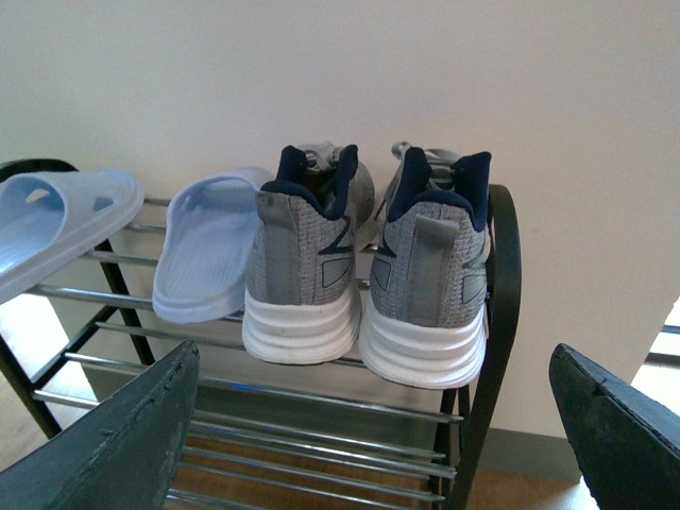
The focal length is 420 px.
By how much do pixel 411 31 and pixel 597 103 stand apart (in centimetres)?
18.9

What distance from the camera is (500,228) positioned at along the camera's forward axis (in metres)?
0.27

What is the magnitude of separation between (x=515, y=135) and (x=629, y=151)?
0.364 feet

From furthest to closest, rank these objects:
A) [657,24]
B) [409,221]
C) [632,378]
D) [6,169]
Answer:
[632,378] → [6,169] → [657,24] → [409,221]

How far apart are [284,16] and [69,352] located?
562mm

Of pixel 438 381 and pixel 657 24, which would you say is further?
pixel 657 24

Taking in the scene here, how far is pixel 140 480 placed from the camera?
7.4cm

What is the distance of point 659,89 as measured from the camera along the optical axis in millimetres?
384

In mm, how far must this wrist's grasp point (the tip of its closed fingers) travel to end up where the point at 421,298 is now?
139

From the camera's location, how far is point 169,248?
37.6cm

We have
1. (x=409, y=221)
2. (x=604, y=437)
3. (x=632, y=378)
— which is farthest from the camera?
(x=632, y=378)

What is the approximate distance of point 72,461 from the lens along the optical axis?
0.202 ft

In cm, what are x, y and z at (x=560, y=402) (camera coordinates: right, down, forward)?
(4.9, 3.1, 9.3)

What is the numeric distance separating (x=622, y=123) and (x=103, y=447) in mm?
485

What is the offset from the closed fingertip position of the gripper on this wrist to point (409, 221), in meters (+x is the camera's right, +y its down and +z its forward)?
(0.029, -0.043, 0.124)

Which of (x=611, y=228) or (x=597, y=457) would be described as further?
(x=611, y=228)

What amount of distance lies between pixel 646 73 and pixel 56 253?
553 mm

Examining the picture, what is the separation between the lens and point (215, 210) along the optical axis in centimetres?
44.0

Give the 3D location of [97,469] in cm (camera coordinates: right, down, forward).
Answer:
(-3.6, 3.1, 6.2)

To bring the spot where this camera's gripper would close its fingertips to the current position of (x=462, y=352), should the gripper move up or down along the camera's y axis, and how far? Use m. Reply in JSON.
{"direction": "down", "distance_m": 0.030}

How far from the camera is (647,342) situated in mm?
520

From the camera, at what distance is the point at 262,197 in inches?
9.30

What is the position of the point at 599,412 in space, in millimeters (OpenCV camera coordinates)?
(50, 29, 80)

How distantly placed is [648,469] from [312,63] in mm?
432

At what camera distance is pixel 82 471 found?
60 millimetres

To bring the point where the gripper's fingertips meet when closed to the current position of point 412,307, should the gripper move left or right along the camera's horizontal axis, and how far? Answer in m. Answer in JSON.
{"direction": "right", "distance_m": 0.033}

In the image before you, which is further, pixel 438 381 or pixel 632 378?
pixel 632 378
